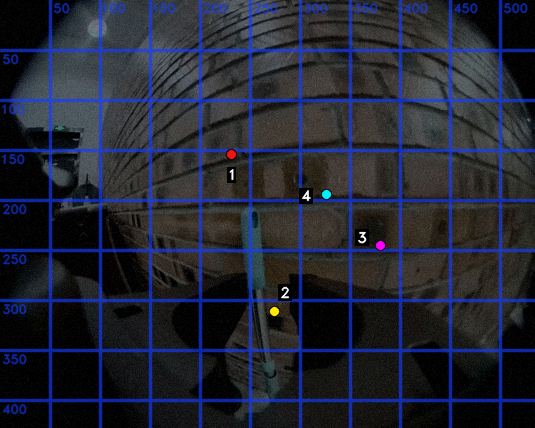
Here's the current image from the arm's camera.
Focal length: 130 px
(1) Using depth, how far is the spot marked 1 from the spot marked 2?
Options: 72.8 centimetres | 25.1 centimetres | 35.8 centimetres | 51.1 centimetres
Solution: 25.1 centimetres
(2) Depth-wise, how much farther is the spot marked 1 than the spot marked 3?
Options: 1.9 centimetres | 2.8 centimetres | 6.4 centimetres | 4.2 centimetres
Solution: 4.2 centimetres
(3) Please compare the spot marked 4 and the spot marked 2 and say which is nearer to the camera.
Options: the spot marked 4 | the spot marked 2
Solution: the spot marked 4
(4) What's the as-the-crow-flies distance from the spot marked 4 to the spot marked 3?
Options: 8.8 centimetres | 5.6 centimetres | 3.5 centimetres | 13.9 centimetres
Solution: 8.8 centimetres
